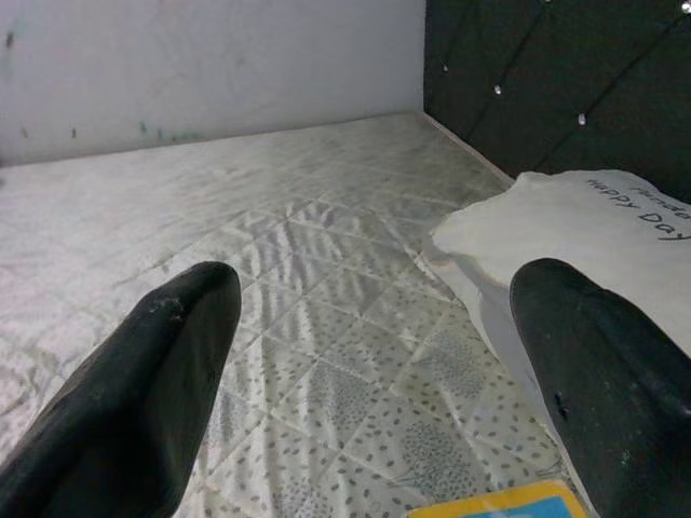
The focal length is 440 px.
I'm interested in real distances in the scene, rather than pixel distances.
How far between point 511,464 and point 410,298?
0.884ft

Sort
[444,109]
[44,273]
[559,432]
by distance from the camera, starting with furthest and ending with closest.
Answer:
[444,109] → [44,273] → [559,432]

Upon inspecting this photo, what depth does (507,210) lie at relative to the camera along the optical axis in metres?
0.593

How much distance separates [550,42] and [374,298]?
0.543 meters

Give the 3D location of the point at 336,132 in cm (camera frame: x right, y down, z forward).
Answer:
(-3.7, -35.2, 123.9)

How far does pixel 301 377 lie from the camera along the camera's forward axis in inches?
21.53

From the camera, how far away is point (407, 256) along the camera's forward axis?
744 mm

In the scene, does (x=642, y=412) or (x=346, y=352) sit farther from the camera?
(x=346, y=352)

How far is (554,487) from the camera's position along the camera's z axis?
1.388 feet

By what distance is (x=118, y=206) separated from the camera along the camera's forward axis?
3.161 feet

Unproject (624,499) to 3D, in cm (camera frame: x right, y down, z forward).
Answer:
(4.2, 3.7, 6.6)

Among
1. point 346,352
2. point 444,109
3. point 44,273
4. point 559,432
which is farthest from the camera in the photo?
point 444,109

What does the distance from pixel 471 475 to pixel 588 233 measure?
0.937ft

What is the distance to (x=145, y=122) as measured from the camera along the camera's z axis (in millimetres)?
1229

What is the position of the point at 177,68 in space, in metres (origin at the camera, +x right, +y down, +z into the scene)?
(-0.461, -0.506, 1.174)

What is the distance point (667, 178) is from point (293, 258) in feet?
1.852

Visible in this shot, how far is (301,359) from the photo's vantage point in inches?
22.44

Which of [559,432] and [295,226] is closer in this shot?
[559,432]

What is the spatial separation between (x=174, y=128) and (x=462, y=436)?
45.12 inches

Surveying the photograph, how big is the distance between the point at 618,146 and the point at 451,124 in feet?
1.824

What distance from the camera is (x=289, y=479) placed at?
44.1 cm

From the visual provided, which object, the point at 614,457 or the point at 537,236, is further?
the point at 537,236

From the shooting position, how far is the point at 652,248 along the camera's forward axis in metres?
0.435
